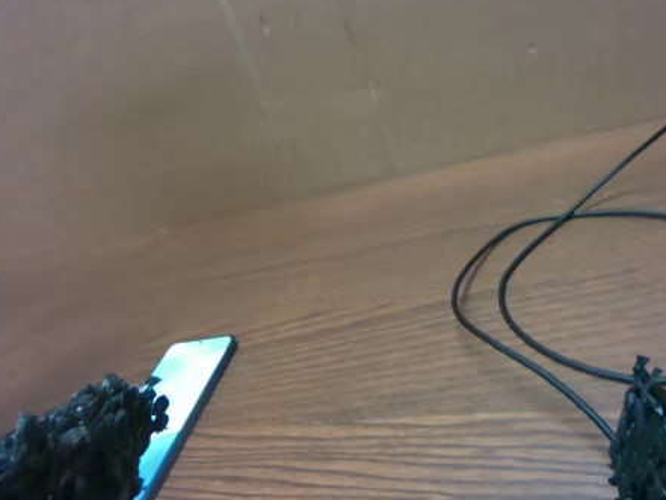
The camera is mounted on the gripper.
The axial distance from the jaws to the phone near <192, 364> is 0.274 m.
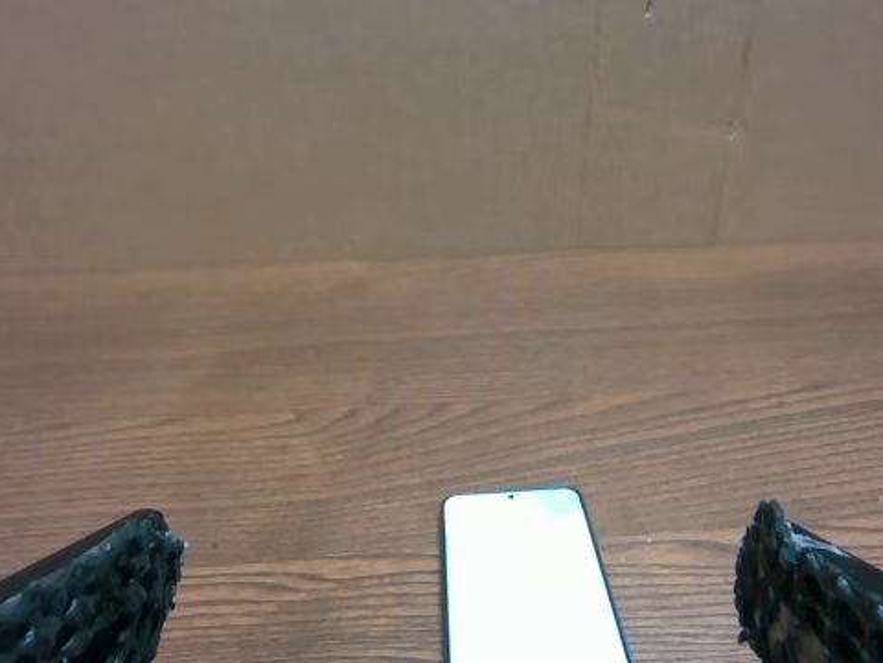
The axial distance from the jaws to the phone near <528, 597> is 0.119 m.
